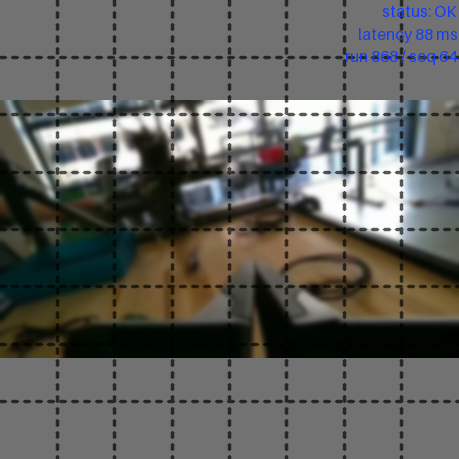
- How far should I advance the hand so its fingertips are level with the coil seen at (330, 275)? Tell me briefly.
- Close to 9.9 inches.
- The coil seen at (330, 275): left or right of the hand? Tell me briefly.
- Pretty sure it's right.
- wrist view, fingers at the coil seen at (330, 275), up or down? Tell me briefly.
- Shift down, then it points at the coil seen at (330, 275).
